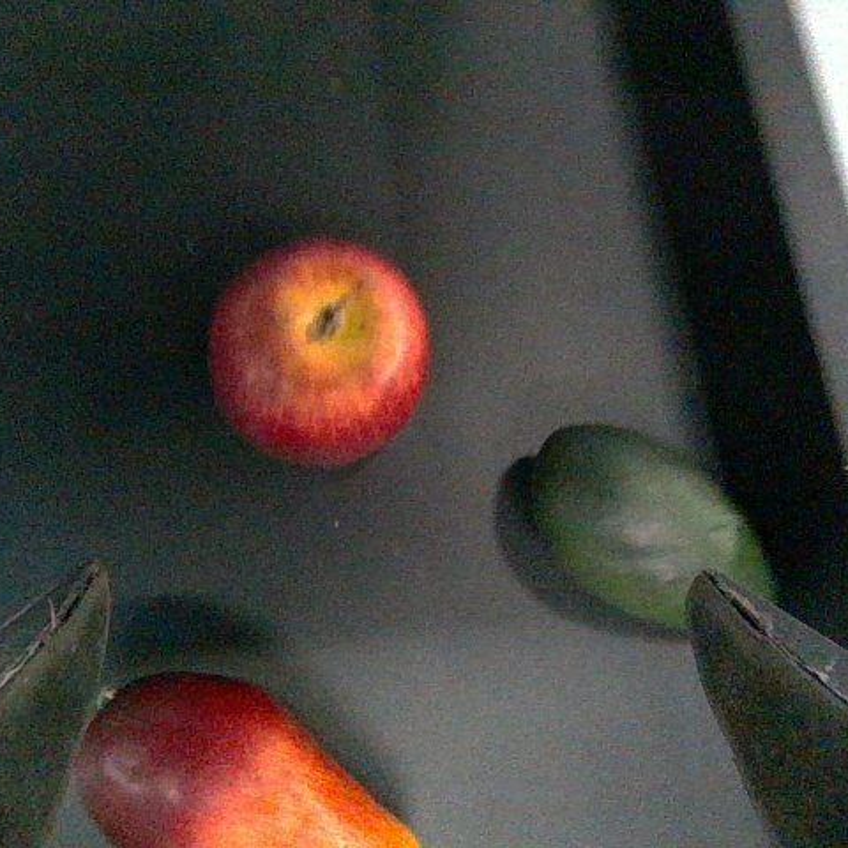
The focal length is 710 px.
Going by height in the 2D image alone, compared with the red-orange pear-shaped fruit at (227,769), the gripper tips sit higher.
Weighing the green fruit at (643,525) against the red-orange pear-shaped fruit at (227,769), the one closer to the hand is the red-orange pear-shaped fruit.
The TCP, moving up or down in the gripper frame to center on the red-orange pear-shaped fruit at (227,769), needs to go 11.8 centimetres down.
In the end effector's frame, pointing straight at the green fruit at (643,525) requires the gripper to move down.
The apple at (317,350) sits 12.7 centimetres from the gripper's fingertips.
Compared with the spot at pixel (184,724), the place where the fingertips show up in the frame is higher.
